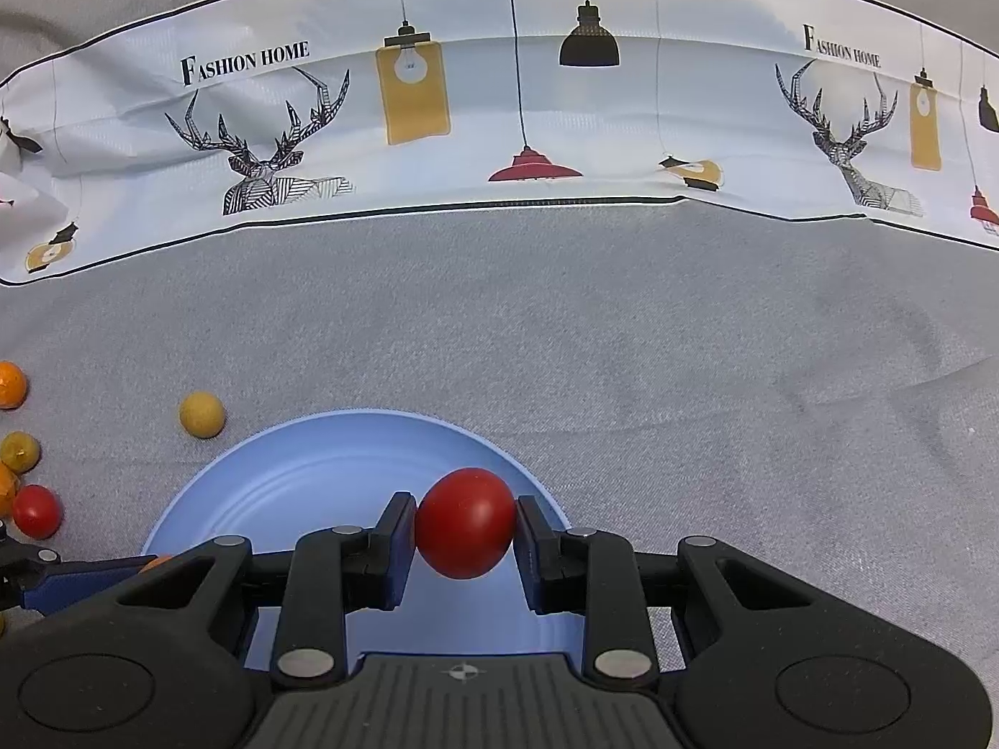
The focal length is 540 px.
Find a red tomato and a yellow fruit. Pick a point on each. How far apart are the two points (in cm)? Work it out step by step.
Red tomato: at (464, 520), depth ≈ 13.5 cm
Yellow fruit: at (201, 413), depth ≈ 27.6 cm
Difference in the image plane ≈ 14.9 cm
Depth difference = 27.6 - 13.5 = 14.1 cm
Straight-line distance = √(difference in the image plane² + depth difference²) = √(14.9² + 14.1²) = 20.5 cm
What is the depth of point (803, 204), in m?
0.413
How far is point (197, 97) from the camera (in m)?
0.421
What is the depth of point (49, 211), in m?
0.435
